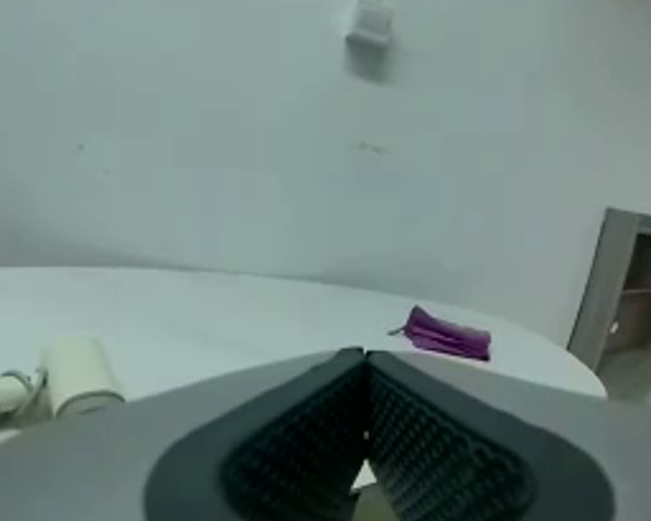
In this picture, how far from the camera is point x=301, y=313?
74.4 cm

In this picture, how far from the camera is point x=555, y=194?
107.3 cm

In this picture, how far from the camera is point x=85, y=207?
71.7 cm

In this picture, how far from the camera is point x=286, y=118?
76.8 cm

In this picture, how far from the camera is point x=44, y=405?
35.4 cm

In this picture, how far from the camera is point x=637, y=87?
106.9 cm

